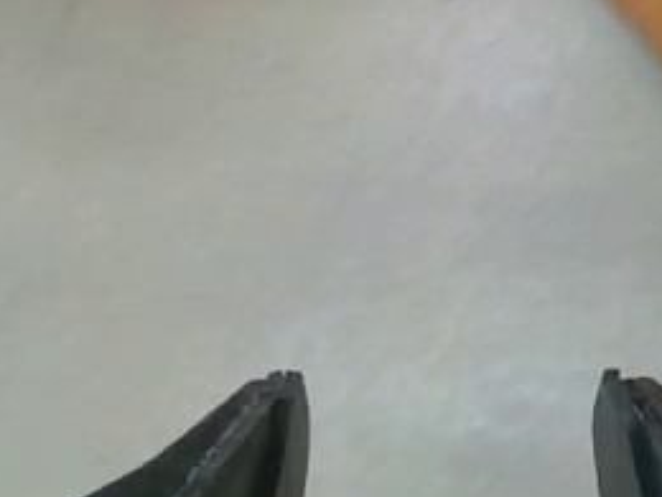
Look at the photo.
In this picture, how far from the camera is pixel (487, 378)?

It's 0.243 m away.

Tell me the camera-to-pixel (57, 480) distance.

0.297 m, roughly.

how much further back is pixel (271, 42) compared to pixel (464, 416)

Roughly 0.044 m farther from the camera.

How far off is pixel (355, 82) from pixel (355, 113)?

Roughly 0.008 m.

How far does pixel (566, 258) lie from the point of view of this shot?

Looks like 0.239 m.

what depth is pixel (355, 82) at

It's roughly 0.274 m from the lens.

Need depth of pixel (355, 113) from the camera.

About 0.272 m from the camera.

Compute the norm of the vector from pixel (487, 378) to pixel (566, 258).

About 0.032 m.

